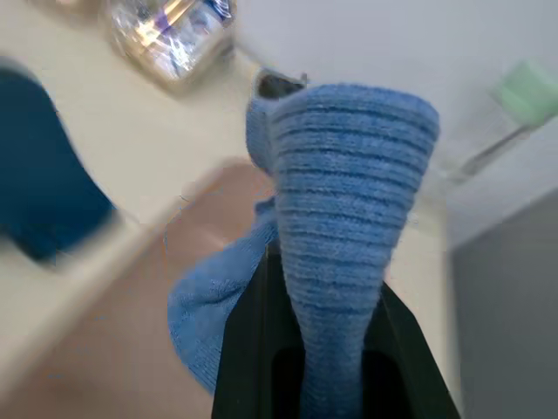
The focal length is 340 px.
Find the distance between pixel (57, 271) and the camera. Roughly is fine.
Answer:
~24 centimetres
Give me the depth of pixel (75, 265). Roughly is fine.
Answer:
~25 centimetres
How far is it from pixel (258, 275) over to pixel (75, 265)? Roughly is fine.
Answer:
~23 centimetres
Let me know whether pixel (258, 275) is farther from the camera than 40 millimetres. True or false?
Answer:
true
